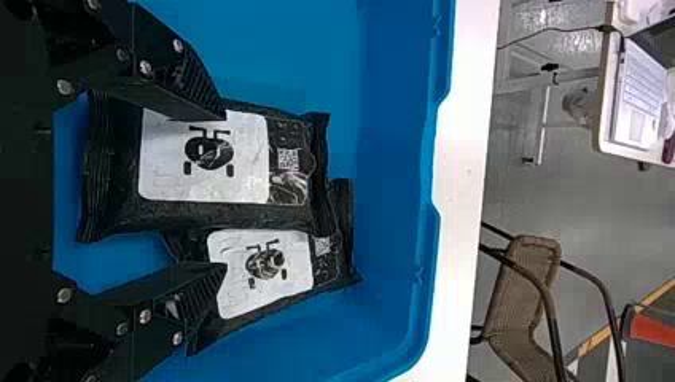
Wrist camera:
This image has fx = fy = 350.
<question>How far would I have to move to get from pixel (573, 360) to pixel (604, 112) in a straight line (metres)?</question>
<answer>2.910 metres</answer>
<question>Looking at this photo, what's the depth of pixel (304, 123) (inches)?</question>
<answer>9.0 inches</answer>
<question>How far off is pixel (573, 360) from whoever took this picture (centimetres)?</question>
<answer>283.9 centimetres</answer>
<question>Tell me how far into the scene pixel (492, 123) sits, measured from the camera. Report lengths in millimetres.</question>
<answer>1786 millimetres</answer>
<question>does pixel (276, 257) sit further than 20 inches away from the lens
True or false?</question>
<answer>False</answer>
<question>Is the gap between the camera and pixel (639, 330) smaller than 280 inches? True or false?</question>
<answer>True</answer>
